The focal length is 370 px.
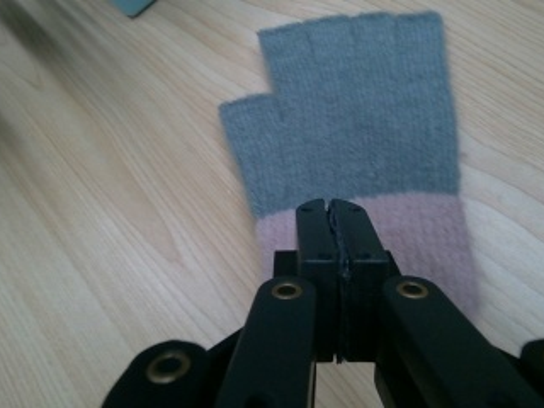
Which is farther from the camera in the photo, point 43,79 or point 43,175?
point 43,79

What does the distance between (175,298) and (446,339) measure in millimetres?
130

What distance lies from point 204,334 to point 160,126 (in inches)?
4.22

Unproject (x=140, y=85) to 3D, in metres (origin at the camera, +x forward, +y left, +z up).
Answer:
(0.209, 0.072, 0.065)

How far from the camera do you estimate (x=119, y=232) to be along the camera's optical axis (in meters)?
0.181

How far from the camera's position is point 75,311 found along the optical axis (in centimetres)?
17.2

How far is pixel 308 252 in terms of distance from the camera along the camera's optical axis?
0.079m

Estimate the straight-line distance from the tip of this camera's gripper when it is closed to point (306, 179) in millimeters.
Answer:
59

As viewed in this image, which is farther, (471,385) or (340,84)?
(340,84)

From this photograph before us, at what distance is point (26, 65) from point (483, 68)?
0.258 metres

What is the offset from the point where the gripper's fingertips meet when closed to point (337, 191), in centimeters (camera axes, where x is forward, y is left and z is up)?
(5.3, -1.3, 1.2)

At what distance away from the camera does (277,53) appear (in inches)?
7.49

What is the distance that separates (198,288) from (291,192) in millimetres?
59

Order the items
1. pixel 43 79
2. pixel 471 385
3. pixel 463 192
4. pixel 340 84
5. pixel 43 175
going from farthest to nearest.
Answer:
1. pixel 43 79
2. pixel 43 175
3. pixel 340 84
4. pixel 463 192
5. pixel 471 385

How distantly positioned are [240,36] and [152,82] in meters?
0.055

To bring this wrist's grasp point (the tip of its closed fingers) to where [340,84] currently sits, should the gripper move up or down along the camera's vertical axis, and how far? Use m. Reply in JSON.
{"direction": "up", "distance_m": 0.065}

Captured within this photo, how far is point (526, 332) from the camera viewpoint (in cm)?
13.3

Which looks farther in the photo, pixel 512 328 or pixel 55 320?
pixel 55 320

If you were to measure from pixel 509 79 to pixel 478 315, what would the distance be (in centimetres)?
11.2

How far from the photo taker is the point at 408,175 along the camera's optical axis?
160 mm

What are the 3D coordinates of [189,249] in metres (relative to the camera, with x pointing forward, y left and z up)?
(0.171, 0.037, -0.020)

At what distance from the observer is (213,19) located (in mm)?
216

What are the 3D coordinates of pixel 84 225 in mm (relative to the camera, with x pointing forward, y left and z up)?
(186, 91, -10)

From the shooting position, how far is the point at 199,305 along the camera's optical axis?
161 mm

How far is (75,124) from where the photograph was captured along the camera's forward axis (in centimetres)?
20.9

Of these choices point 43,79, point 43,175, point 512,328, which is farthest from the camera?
point 43,79

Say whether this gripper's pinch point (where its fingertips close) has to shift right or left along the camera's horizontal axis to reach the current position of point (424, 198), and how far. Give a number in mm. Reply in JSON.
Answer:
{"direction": "right", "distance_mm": 49}
